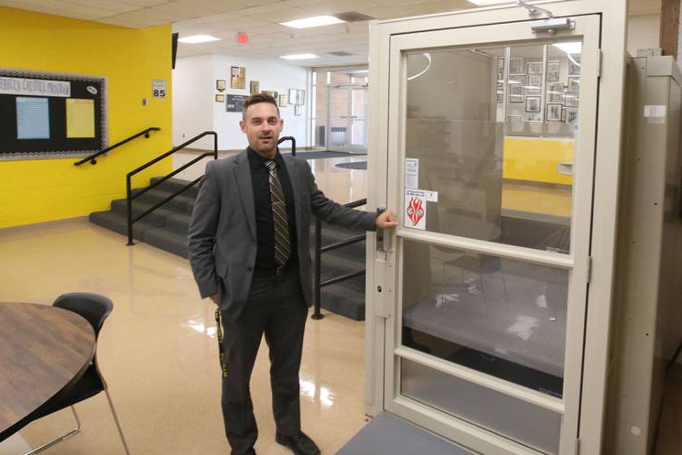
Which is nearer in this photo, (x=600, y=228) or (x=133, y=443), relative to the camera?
(x=600, y=228)

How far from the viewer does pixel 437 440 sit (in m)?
2.55

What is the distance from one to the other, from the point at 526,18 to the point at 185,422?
243 centimetres

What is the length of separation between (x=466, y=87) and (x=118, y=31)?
6.64 metres

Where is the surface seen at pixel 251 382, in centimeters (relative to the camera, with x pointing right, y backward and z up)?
(-53, -325, -91)

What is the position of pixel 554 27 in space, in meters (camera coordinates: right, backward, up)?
(0.75, -1.96, 0.70)

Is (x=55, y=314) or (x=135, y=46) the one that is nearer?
(x=55, y=314)

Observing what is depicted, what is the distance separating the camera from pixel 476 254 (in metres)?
2.44

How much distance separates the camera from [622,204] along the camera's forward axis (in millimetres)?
2209

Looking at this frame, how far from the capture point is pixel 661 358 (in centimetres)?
274

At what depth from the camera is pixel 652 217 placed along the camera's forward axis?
2162mm

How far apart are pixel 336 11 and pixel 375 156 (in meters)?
5.69

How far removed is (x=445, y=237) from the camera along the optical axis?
243cm

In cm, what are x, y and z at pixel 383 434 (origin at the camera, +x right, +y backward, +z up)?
(20, -260, -97)

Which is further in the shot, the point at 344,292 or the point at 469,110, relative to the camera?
the point at 344,292

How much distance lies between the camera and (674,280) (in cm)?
306

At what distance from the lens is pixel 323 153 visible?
15330mm

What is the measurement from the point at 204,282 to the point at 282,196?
47 centimetres

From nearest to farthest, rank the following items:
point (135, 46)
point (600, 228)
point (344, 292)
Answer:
1. point (600, 228)
2. point (344, 292)
3. point (135, 46)

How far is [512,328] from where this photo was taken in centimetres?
241

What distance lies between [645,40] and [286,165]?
7.30m

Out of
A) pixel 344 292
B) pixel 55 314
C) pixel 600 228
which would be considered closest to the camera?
pixel 600 228

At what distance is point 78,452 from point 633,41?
8396mm
